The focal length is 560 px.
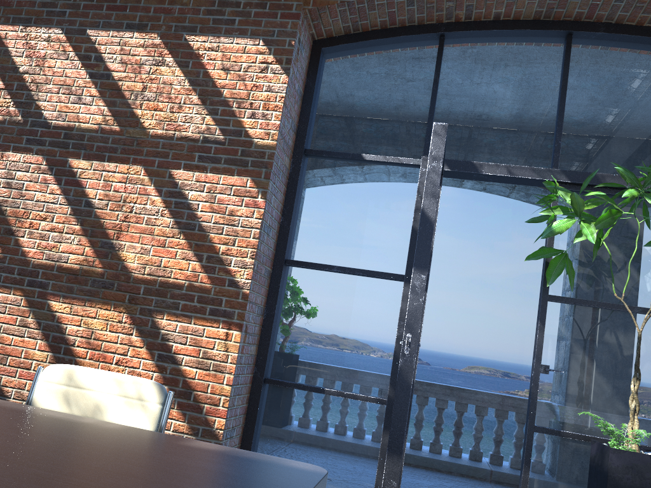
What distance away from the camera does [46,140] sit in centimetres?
397

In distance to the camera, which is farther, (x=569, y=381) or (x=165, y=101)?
(x=165, y=101)

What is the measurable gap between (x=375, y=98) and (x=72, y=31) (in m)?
2.25

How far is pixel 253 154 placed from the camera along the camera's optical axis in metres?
3.67

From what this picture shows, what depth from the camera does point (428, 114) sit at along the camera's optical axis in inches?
156

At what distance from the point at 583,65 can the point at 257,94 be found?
7.37 feet

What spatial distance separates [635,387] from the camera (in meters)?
2.98

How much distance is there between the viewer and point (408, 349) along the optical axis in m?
2.93

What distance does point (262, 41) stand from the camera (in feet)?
12.5

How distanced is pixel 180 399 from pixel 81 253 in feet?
3.96

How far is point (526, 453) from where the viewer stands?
3.48 m

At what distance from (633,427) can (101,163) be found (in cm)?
362

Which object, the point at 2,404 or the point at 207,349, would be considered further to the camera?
the point at 207,349

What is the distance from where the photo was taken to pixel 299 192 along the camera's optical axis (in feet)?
13.3

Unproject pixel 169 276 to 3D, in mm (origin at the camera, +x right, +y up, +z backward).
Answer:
(-1004, -66, -3625)

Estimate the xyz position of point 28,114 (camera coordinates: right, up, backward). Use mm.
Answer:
(-2127, 1092, -4032)

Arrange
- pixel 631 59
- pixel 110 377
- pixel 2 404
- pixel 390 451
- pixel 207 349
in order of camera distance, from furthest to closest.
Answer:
1. pixel 631 59
2. pixel 207 349
3. pixel 390 451
4. pixel 110 377
5. pixel 2 404

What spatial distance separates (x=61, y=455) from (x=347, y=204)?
9.79ft

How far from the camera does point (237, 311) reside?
11.5 feet

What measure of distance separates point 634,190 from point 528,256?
71cm

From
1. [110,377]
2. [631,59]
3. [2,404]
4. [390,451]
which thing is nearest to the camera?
[2,404]

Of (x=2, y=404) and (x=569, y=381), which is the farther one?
(x=569, y=381)

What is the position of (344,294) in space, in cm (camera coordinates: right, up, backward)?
(13, -19, -389)
